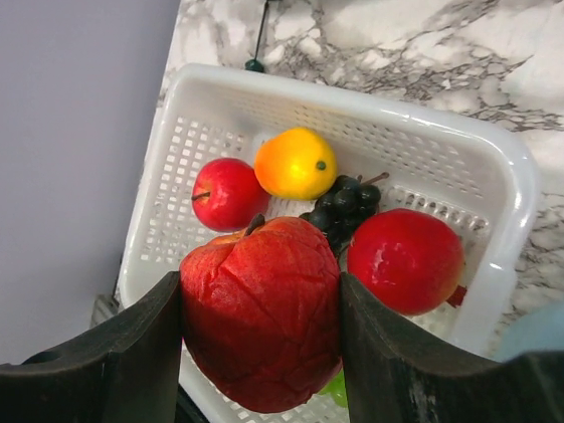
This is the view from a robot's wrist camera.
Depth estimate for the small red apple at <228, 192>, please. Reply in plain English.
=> The camera is separated from the small red apple at <228, 192> by 377 millimeters.
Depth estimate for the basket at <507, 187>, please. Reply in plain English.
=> The camera is separated from the basket at <507, 187> by 182 millimeters.
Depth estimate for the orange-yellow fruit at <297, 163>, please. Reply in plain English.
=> The camera is separated from the orange-yellow fruit at <297, 163> by 308 millimeters.
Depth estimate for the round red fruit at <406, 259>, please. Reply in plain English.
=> The camera is separated from the round red fruit at <406, 259> by 240 millimeters.
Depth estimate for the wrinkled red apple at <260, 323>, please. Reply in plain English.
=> The camera is separated from the wrinkled red apple at <260, 323> by 117 millimeters.
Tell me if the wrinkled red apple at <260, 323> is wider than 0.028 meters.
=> yes
